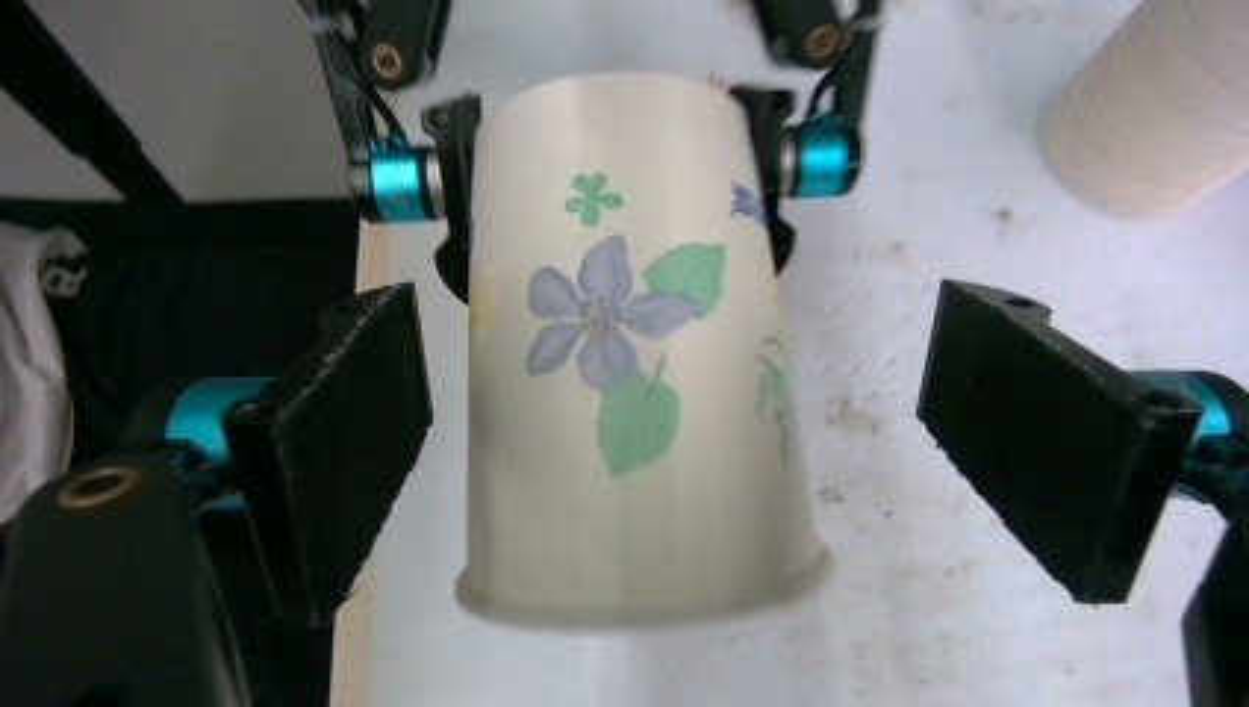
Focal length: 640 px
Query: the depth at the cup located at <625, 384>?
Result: 8.8 centimeters
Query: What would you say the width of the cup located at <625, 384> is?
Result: 4.9 centimeters
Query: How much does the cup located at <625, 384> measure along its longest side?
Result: 7.7 centimeters
